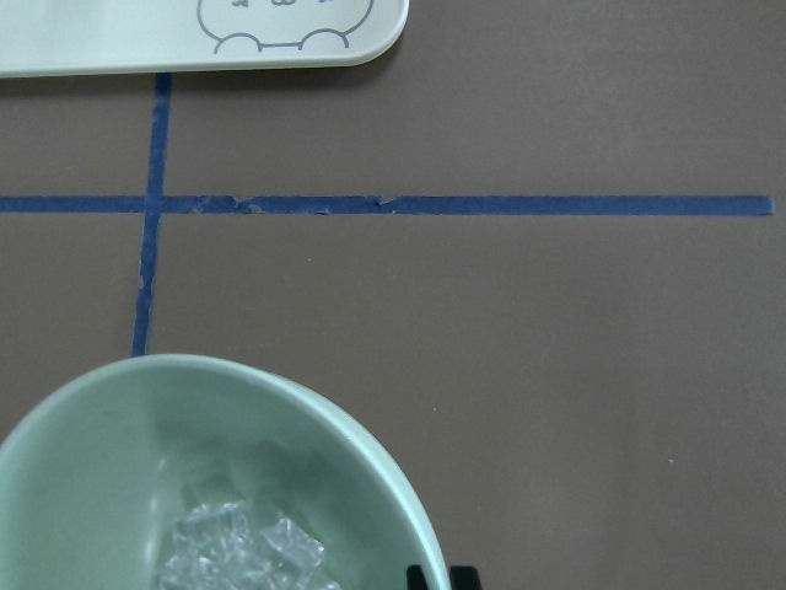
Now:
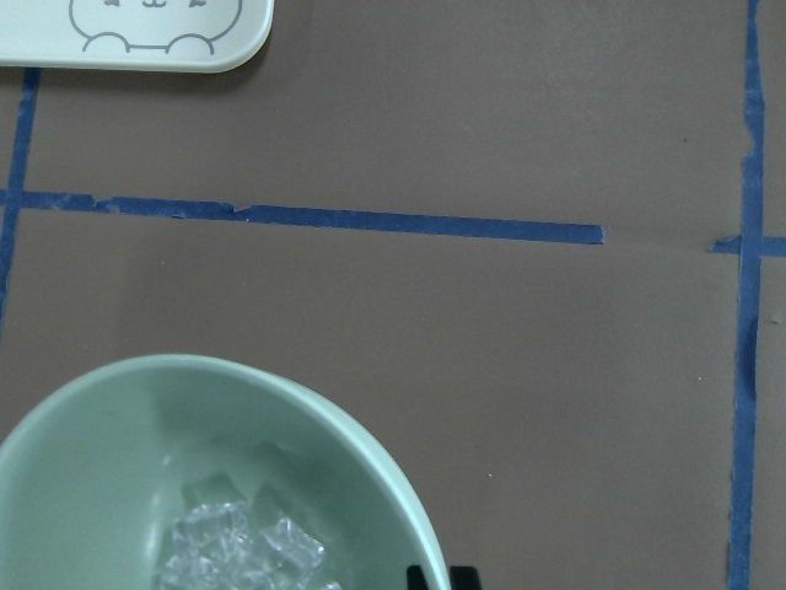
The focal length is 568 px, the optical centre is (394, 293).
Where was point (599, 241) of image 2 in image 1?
[769, 212]
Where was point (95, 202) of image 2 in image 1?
[236, 203]
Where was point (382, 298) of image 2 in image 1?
[541, 283]
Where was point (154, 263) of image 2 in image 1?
[300, 261]
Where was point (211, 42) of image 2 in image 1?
[345, 35]
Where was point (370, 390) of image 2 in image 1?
[535, 378]
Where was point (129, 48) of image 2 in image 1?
[261, 47]
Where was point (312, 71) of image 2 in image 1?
[450, 58]
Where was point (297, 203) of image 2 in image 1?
[444, 191]
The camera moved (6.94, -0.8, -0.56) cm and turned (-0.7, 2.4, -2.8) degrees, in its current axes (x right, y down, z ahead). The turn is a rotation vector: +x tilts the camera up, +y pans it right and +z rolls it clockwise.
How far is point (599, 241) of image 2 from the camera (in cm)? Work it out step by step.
Match in image 1: (769, 212)
Lens distortion: small
Corrected for the turn = (769, 212) rotated by (0.7, -2.4, 2.8) degrees = (740, 225)
Shift in x = 740 - 599 = 141 px
Pixels from centre = 740 - 394 = 346 px
Depth = (focal length × move right - pixels from centre × move ahead) / shift = (568 × 6.94 - 346 × (-0.56)) / 141 = (3941.92 - (-193.76)) / 141 = 4135.68 / 141 = 29.3 cm
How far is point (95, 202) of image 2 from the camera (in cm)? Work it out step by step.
Match in image 1: (236, 203)
Lens distortion: small
Corrected for the turn = (236, 203) rotated by (0.7, -2.4, 2.8) degrees = (215, 186)
Shift in x = 215 - 95 = 120 px
Pixels from centre = 215 - 394 = -179 px
Depth = (focal length × move right - pixels from centre × move ahead) / shift = (568 × 6.94 - (-179) × (-0.56)) / 120 = (3941.92 - 100.24) / 120 = 3841.68 / 120 = 32.0 cm
